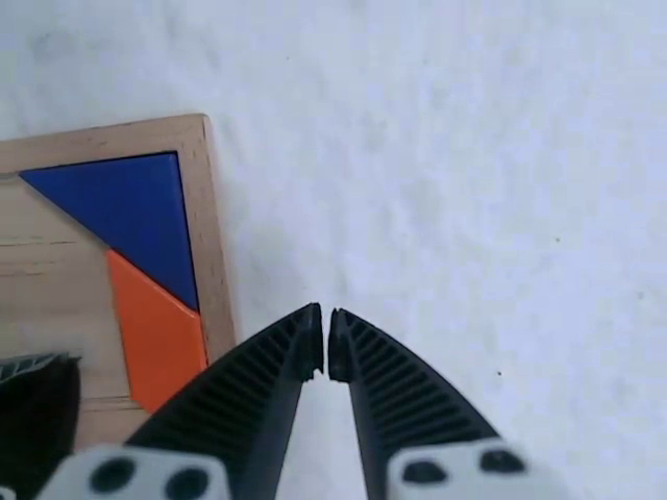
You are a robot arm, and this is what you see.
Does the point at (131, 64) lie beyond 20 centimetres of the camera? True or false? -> False.
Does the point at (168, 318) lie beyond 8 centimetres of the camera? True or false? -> True.
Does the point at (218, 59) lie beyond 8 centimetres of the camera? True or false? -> True.
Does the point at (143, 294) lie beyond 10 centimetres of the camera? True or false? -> True.
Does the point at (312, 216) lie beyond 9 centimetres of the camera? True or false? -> True.
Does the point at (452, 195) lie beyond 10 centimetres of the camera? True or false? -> True.
